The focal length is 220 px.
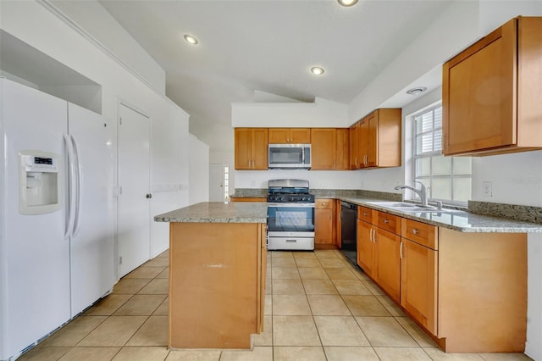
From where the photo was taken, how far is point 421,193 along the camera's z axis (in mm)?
2340

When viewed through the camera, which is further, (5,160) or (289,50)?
(289,50)

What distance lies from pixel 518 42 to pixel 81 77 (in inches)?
129

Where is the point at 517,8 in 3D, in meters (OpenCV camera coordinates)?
(1.64, -1.15, 1.50)

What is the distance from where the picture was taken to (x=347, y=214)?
126 inches

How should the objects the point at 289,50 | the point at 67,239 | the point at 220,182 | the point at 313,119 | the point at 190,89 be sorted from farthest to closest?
the point at 220,182
the point at 190,89
the point at 313,119
the point at 289,50
the point at 67,239

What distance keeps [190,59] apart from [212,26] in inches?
43.3

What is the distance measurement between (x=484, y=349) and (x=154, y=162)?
3.88 metres

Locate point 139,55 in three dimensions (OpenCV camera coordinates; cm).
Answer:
(-176, -167, 301)

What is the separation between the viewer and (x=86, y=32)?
207cm

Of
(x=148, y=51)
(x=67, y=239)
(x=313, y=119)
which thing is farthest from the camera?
(x=313, y=119)

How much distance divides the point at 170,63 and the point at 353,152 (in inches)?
130

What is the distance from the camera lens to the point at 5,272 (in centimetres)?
131

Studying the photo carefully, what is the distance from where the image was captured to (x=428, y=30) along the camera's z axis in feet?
6.26

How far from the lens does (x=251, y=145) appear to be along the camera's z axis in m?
4.02

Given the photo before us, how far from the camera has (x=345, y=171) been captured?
4277 mm

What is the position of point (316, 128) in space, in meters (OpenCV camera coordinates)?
(0.81, -0.94, 4.04)

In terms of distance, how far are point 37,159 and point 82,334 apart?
1.31m

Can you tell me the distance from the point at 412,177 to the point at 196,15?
3.14 m

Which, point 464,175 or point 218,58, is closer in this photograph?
point 464,175

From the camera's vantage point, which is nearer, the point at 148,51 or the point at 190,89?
the point at 148,51

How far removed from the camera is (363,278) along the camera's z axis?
2.66 metres

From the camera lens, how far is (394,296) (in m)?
2.04
